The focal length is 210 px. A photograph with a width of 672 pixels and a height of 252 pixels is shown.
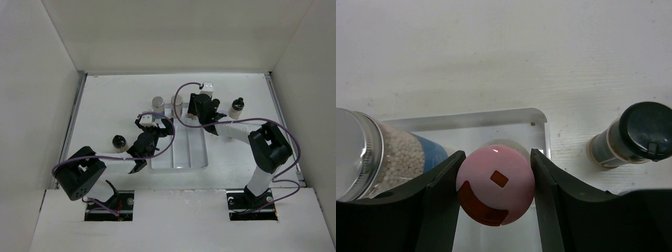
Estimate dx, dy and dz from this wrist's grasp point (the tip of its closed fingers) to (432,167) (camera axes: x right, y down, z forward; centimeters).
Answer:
(-5.7, 1.5, 2.9)

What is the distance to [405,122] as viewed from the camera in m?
0.259

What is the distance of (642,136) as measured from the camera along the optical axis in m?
0.137

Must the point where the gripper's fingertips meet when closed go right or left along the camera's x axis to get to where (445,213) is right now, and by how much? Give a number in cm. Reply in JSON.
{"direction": "left", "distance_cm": 2.3}

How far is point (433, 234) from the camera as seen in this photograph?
0.082 meters

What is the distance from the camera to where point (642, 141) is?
13.6cm

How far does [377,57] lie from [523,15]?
23.6cm

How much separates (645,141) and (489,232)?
0.178 m

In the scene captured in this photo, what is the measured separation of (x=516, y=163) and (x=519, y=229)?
0.145 metres

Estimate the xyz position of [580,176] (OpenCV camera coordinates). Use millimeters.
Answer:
(85, 55, 233)

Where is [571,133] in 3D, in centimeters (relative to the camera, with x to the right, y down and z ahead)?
(8.0, 0.6, 24.8)

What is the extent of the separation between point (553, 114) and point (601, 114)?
5.7cm

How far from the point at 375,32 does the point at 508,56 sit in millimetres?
231

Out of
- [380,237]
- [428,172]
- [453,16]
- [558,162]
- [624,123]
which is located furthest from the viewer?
[453,16]

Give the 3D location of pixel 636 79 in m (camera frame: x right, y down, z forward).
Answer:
(0.164, -0.059, 0.254)

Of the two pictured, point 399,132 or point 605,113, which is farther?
point 605,113

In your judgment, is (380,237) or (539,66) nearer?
(380,237)

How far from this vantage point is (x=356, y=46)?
0.334 meters

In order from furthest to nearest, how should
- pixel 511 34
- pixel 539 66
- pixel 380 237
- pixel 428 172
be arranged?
pixel 511 34, pixel 539 66, pixel 428 172, pixel 380 237

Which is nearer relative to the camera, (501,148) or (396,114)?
(501,148)

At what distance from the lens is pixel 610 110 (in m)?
0.248

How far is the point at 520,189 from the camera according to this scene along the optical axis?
0.110 m

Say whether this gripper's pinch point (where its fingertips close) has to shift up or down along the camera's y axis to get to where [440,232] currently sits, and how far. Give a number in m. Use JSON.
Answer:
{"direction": "down", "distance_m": 0.026}

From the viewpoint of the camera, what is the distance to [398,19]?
0.338 meters

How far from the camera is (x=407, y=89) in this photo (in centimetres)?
29.7

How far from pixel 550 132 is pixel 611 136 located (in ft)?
0.302

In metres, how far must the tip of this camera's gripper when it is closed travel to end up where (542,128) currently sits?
0.112
